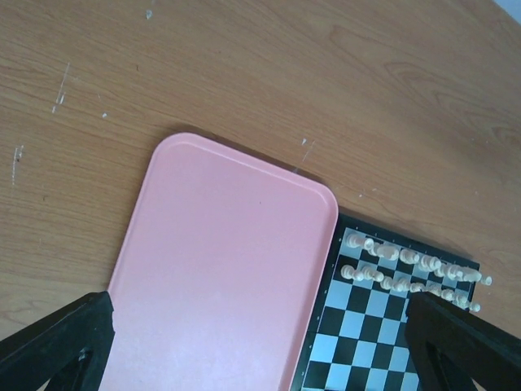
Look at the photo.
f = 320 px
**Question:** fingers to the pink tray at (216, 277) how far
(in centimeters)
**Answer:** 24.6

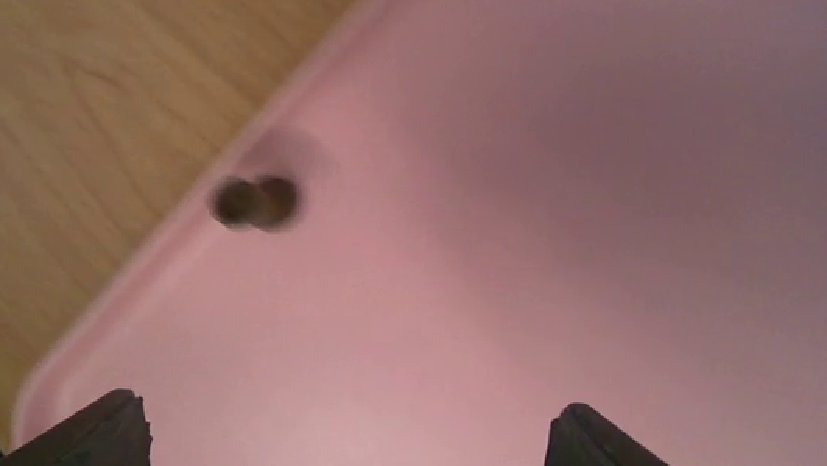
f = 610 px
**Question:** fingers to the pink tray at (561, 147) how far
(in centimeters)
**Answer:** 10.7

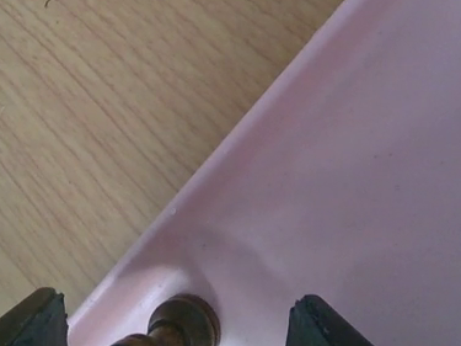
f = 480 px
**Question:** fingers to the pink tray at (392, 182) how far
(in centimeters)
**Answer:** 5.0

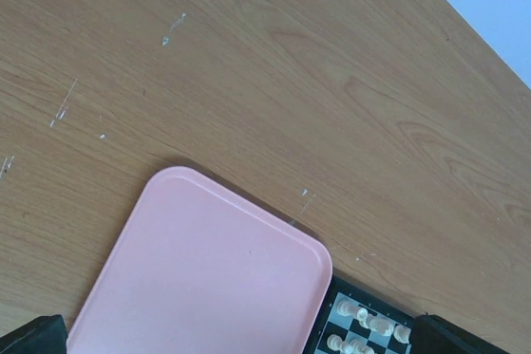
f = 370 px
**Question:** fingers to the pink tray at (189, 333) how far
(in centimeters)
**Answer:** 26.8

